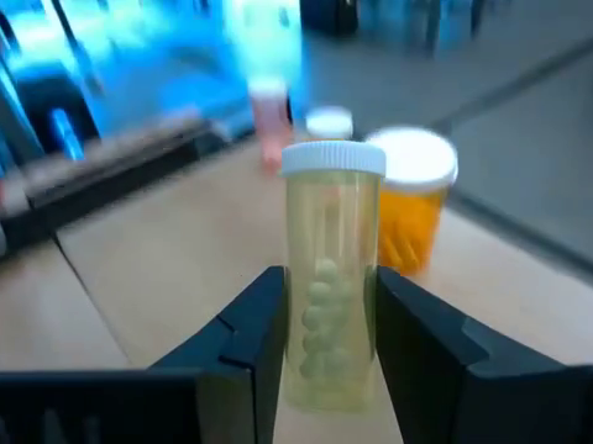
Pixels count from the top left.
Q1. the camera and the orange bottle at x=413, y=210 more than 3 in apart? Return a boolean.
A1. true

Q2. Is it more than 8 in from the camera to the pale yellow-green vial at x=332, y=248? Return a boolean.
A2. false

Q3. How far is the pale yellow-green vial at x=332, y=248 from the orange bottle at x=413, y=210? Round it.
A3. 4 in

